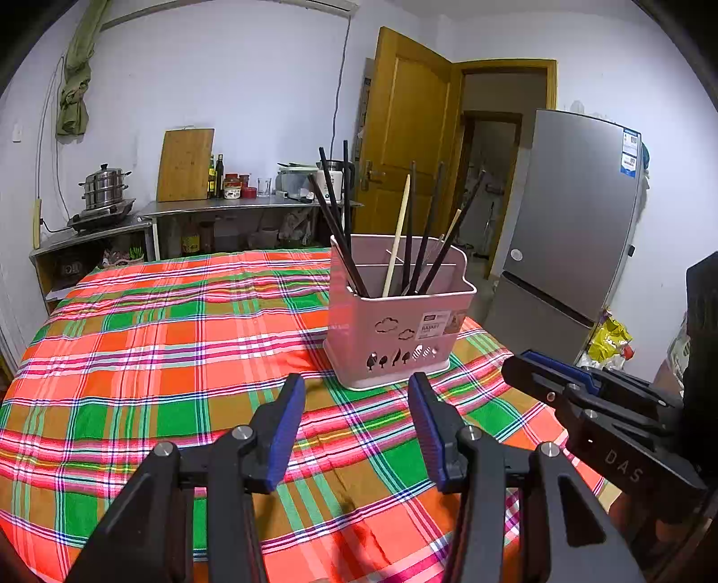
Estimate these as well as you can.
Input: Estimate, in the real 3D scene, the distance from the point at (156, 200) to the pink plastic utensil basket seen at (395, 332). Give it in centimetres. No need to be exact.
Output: 163cm
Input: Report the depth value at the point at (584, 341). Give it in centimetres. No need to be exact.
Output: Close to 78cm.
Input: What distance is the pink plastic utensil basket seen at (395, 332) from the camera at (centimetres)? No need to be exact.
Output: The pink plastic utensil basket seen at (395, 332) sits about 26cm away.
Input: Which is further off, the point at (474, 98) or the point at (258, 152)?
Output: The point at (474, 98) sits farther back.
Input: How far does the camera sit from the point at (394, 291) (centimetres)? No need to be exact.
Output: It's roughly 29cm from the lens.
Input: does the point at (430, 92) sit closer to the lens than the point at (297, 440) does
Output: no
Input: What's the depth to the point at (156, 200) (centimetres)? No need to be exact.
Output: I'd say 120cm.
